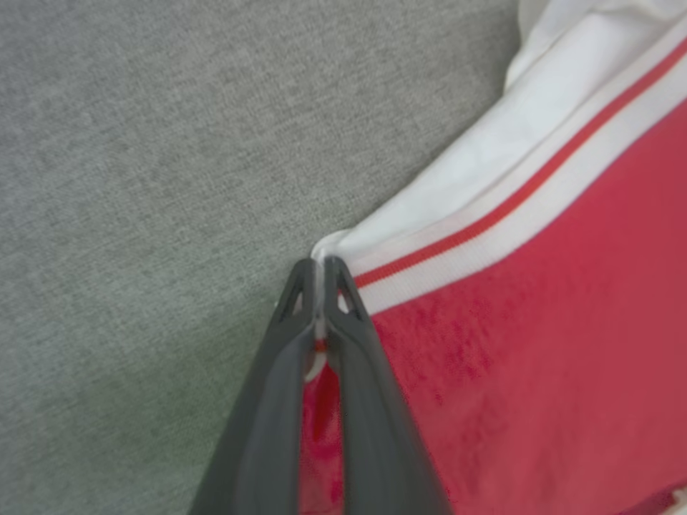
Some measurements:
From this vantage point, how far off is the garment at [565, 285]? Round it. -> 12 centimetres
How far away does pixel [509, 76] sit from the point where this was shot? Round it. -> 11 centimetres
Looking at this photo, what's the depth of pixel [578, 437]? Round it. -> 12 centimetres
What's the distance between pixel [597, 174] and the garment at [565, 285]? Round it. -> 4 centimetres
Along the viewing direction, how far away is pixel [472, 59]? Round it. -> 11 centimetres
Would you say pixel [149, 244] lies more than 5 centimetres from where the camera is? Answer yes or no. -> Yes
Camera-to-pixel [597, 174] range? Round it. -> 12 centimetres
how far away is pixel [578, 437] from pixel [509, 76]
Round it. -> 12 centimetres
